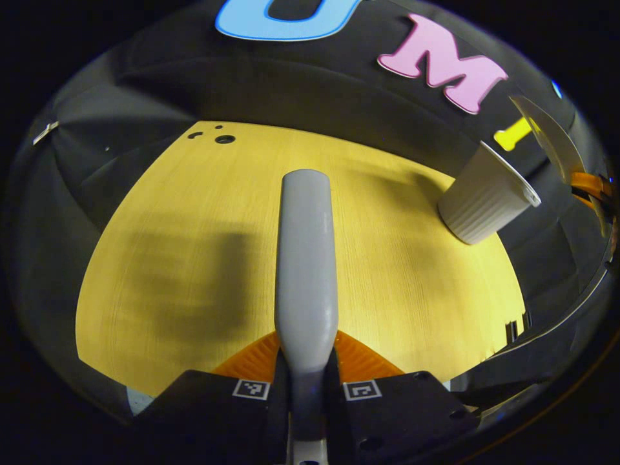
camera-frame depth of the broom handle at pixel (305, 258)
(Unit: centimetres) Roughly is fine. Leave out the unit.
12
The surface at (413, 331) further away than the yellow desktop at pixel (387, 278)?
No
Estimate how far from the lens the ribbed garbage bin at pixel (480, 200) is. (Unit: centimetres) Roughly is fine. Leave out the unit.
37
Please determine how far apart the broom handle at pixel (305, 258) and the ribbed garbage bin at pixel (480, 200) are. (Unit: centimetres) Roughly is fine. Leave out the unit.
50
